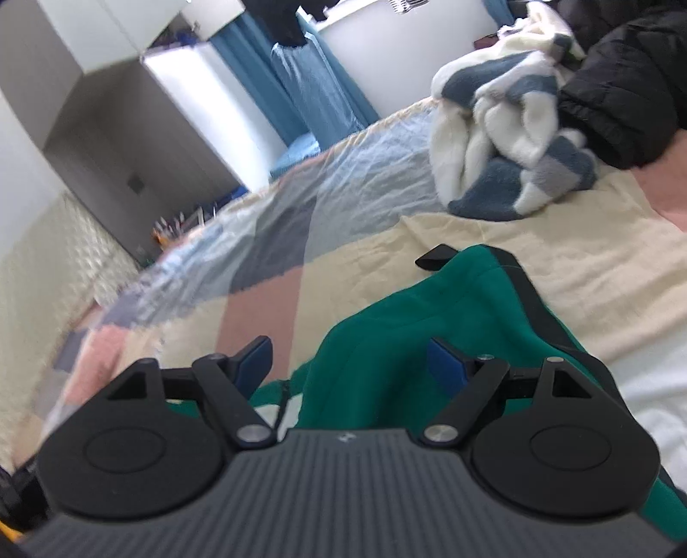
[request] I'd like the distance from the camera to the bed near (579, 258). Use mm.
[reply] About 214 millimeters
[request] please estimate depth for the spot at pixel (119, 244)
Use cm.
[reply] About 110 centimeters
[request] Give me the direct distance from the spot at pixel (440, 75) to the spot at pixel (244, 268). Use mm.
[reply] About 478 millimeters
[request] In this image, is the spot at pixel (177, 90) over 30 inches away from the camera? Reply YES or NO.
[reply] YES
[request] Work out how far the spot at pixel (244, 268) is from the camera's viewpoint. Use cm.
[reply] About 57 centimeters
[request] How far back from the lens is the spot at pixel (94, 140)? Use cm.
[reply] About 107 centimeters
